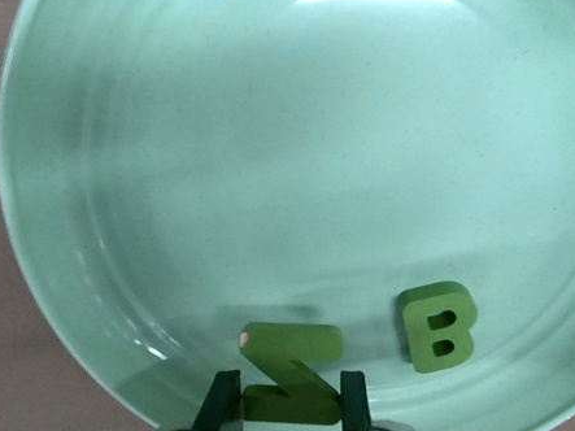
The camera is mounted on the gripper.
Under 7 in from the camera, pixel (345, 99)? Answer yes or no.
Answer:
yes
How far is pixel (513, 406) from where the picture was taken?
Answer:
6.6 in
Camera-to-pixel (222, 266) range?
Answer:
6.5 in
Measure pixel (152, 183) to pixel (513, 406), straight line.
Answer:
5.5 in
